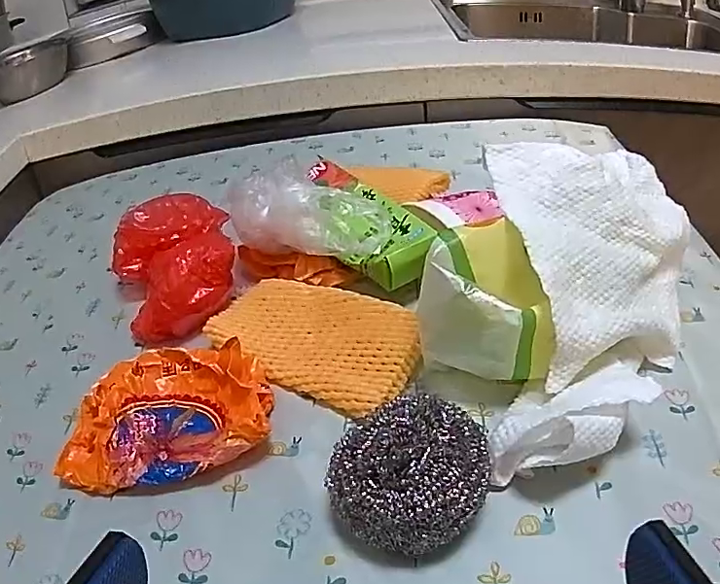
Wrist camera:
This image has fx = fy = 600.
Q1. depth check: the point at [213, 197] beyond the point at [335, 2]? Answer yes or no.
A1. No.

Q2. What is the distance between the point at [213, 197] and the point at [408, 508], measured point to point (cm)? Answer in a sentence.
A2. They're about 41.8 cm apart.

Q3. What's the distance to the point at [408, 508] from the camera position (cm)? Tell me briefly.
A3. About 23.3 cm.

